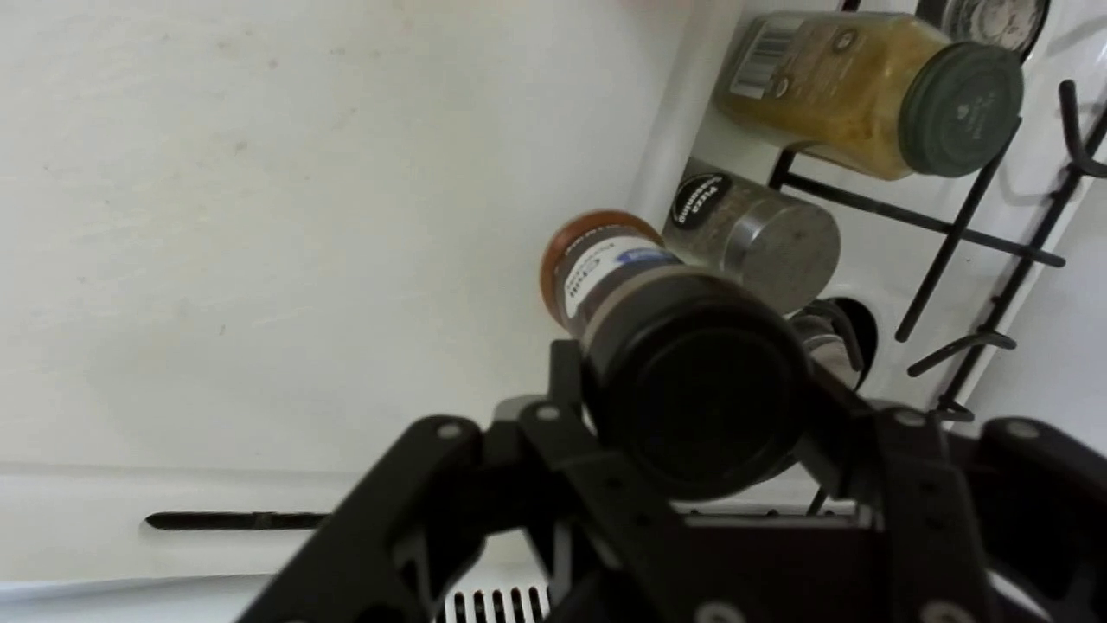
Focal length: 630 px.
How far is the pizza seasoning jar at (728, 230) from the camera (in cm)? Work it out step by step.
True size ≈ 7.1 cm
Opposite edges: (670, 206), (832, 273)
Size in the image = √((832 − 670)² + (273 − 206)²) = 175 px
Depth = focal length × true size / size in the image = 630 × 7.1 / 175 = 25.6 cm
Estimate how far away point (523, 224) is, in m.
0.247
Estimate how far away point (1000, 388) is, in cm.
48.6
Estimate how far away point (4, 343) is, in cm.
20.5
